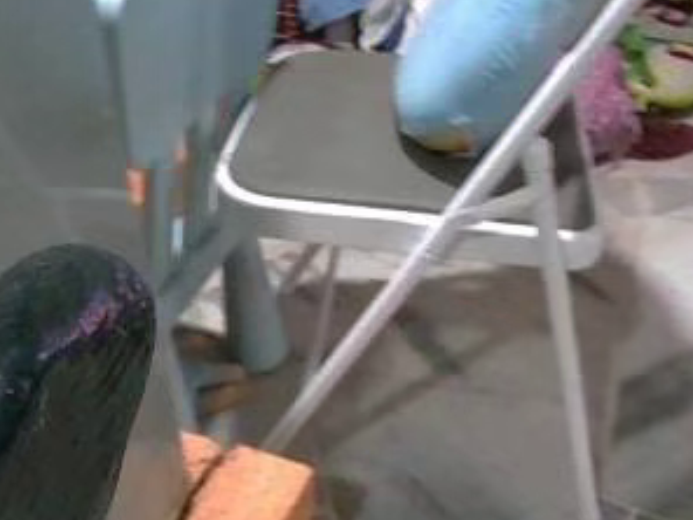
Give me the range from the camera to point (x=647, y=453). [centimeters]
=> 115 cm
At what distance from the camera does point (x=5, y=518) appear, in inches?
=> 3 in
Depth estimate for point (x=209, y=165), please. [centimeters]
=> 99 cm
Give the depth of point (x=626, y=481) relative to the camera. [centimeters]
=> 111 cm
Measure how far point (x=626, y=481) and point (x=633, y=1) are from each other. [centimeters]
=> 61 cm
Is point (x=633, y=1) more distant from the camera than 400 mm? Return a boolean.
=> true
